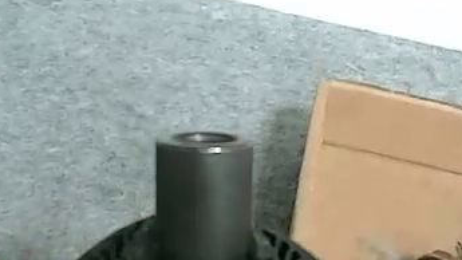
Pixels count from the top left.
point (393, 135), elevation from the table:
0.018m
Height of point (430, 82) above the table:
0.000m
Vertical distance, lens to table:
0.206m
